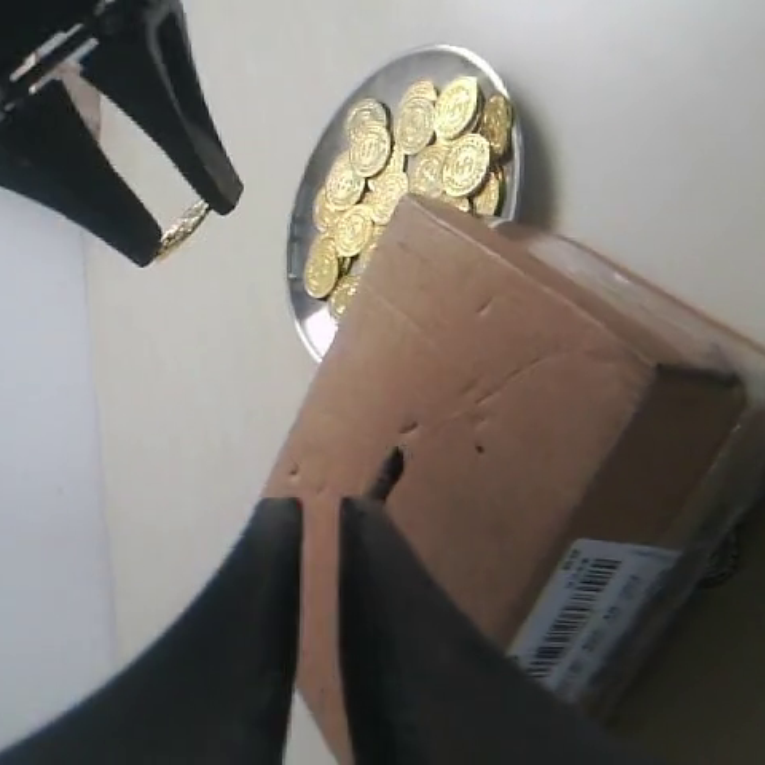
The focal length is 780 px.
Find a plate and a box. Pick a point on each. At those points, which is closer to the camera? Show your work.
Plate: pixel (440, 62), depth ≈ 44.5 cm
Box: pixel (568, 418), depth ≈ 23.1 cm
Comparison: 23.1 < 44.5
Closer: box
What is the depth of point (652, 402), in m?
0.216
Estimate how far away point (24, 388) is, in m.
0.773
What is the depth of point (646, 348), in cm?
21.8
